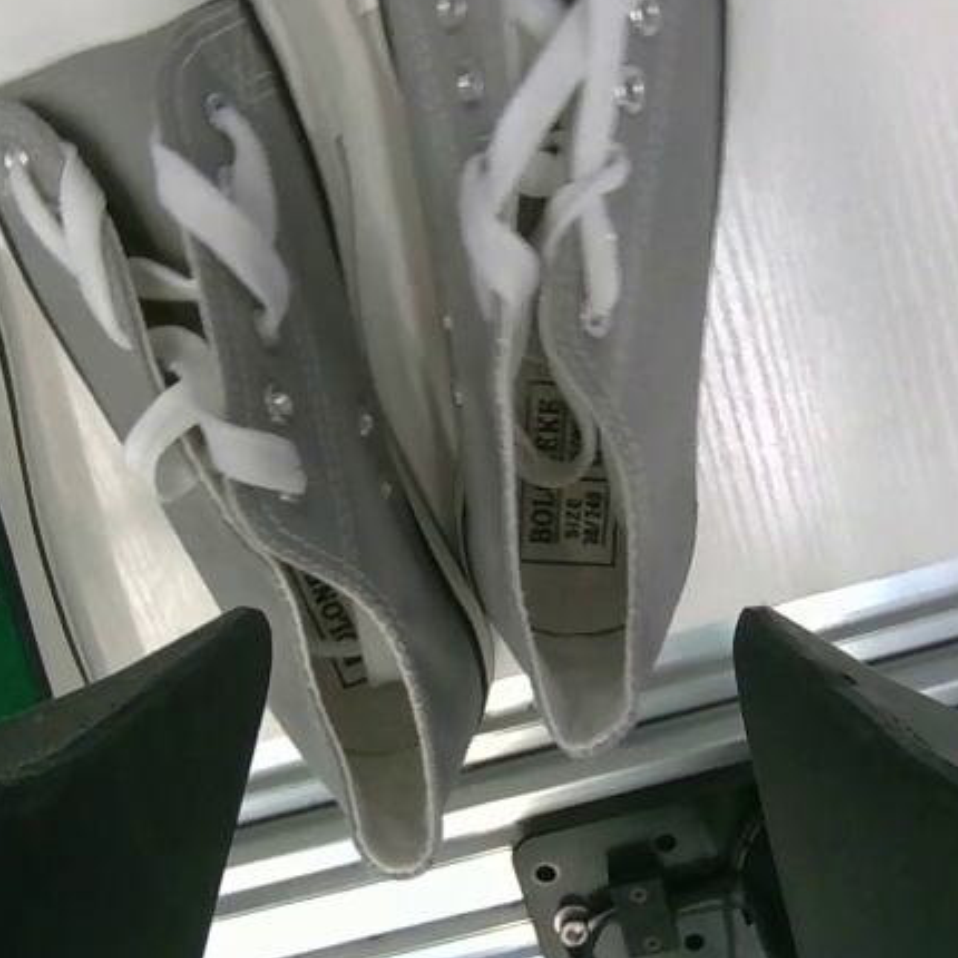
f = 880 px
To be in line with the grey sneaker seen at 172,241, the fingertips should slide 72 mm to the left.
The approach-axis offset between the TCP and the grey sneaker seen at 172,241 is 85 mm.
